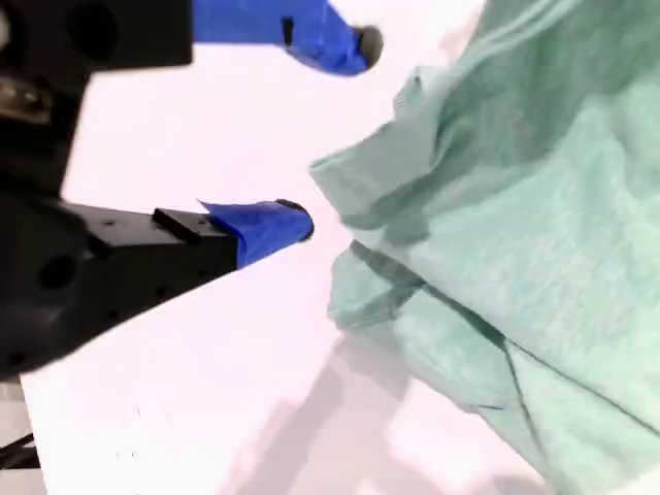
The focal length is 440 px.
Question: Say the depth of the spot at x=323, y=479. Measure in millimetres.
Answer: I'd estimate 191 mm.

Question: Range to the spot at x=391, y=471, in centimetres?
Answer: About 17.4 cm from the camera.

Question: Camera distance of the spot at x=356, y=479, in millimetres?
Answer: About 182 mm.

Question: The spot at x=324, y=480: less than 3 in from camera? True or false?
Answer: false

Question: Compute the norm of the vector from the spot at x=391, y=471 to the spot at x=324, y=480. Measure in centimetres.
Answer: 3.4 cm or so.

